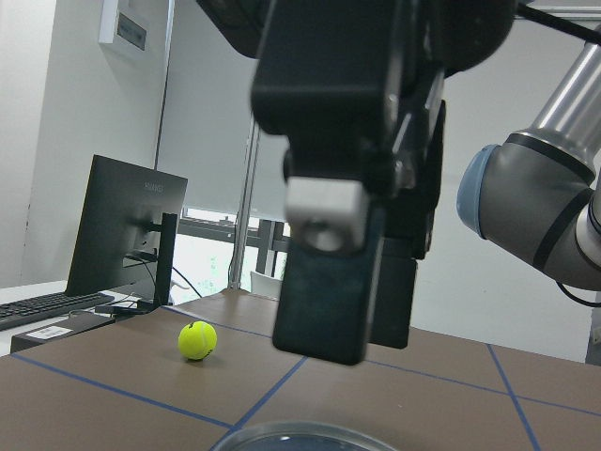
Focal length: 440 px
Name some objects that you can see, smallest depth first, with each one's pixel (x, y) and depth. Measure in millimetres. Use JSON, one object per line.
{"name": "yellow tennis ball", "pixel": [196, 340], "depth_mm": 763}
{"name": "black box", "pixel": [79, 323], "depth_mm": 987}
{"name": "black computer monitor", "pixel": [127, 232], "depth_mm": 1105}
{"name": "black keyboard", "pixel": [36, 309], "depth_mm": 1188}

